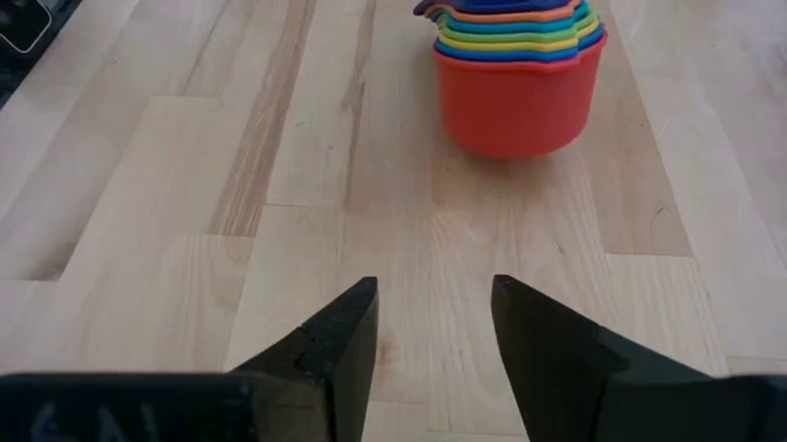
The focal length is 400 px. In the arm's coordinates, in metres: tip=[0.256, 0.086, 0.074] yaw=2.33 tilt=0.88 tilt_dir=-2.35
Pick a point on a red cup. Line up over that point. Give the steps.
Red cup: pixel (514, 104)
Where the gripper would land: (426, 358)
Error right in the image ~ 0.045 m
Error up in the image ~ 0.107 m
Image right, in the arm's axes = (cos(yaw), sin(yaw)) = (cos(2.33), sin(2.33)) = (-0.688, 0.725)
Image up, in the arm's axes = (-sin(yaw), cos(yaw)) = (-0.725, -0.688)
Move = error right * image right + error up * image up = 0.045 * (-0.688, 0.725) + 0.107 * (-0.725, -0.688) = (-0.109, -0.041) m
New position = tip + move = (0.256, 0.086) + (-0.109, -0.041) = (0.147, 0.045) m
Length of the move = sqrt((-0.109)**2 + (-0.041)**2) = 0.116 m
Lined up already (within 0.02 m)? 0.116 >= 0.02, so no
